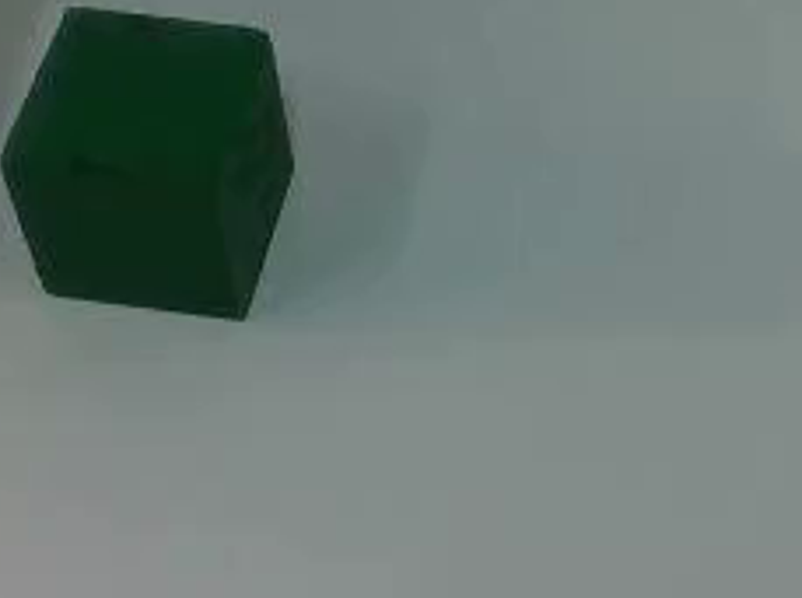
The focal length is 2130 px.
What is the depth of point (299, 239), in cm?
50.8
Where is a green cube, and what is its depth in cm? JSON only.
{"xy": [148, 152], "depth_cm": 46.3}
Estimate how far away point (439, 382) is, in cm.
47.7
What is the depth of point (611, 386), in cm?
47.4
